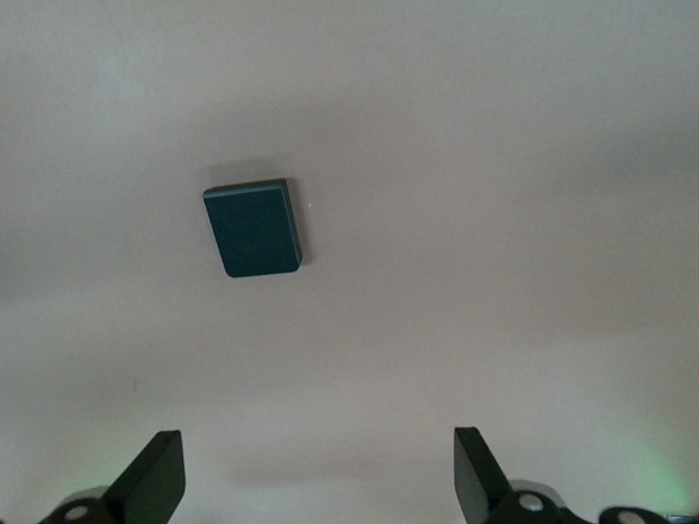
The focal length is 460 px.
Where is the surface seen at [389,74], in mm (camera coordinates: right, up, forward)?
(31, 142, 350)

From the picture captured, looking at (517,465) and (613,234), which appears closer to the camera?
(613,234)

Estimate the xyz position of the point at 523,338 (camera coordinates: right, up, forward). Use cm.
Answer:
(16.8, -7.4, 44.4)

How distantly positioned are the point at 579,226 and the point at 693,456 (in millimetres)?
316

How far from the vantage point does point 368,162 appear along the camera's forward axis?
0.382 metres

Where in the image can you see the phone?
(251, 230)

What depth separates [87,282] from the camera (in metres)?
0.462

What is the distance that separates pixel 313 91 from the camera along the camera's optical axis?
0.360 meters

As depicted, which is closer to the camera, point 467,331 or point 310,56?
point 310,56

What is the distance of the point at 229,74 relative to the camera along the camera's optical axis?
0.360m

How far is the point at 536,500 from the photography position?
0.103m

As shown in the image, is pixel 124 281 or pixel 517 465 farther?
pixel 517 465

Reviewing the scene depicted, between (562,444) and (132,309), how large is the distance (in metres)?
0.484

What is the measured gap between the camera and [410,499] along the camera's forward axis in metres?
0.567

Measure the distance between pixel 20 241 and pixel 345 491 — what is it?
0.459 metres

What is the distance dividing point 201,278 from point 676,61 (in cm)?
42.5

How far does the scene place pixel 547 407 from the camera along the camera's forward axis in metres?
0.480

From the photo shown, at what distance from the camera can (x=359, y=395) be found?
0.497m
